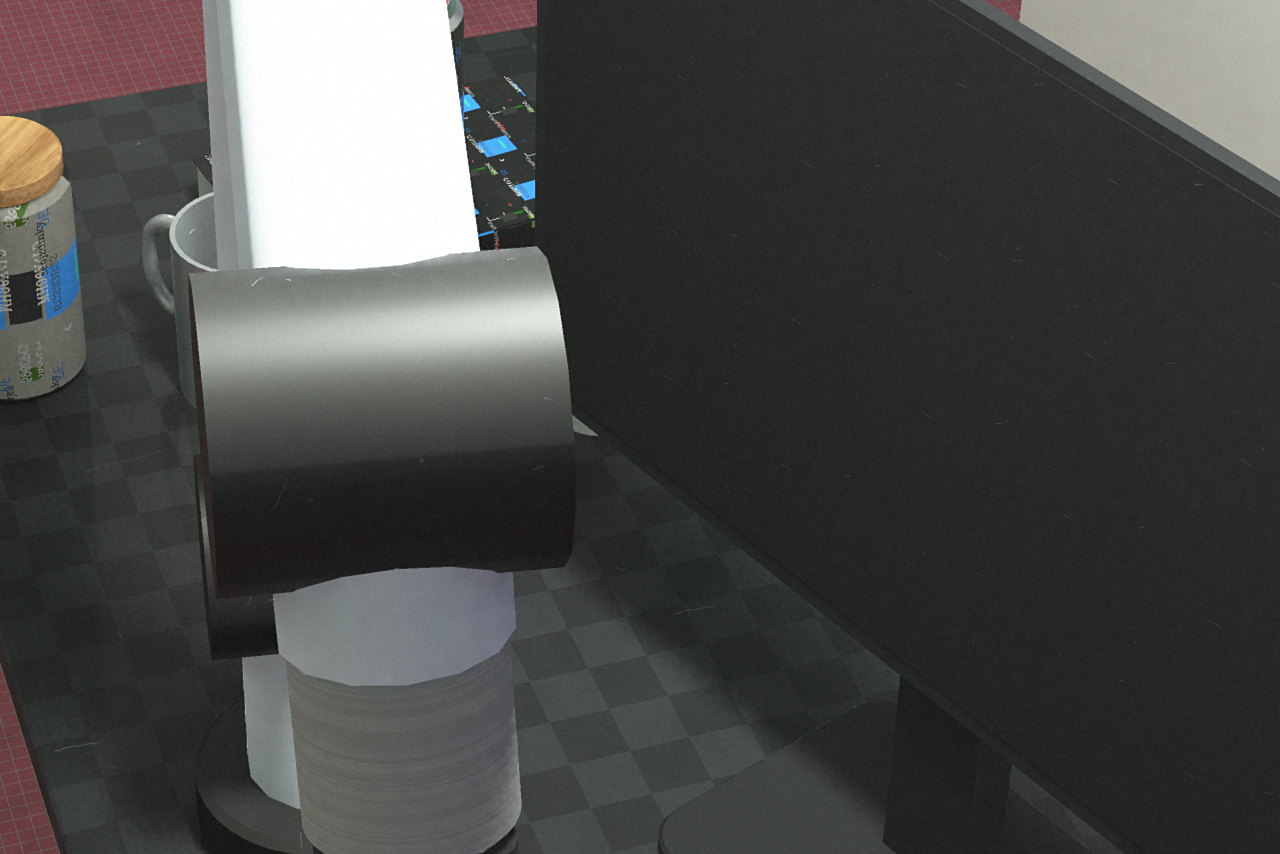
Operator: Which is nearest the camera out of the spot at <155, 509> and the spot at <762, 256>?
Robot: The spot at <762, 256>
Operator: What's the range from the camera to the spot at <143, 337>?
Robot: About 2.02 m
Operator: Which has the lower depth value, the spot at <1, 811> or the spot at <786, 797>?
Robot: The spot at <786, 797>
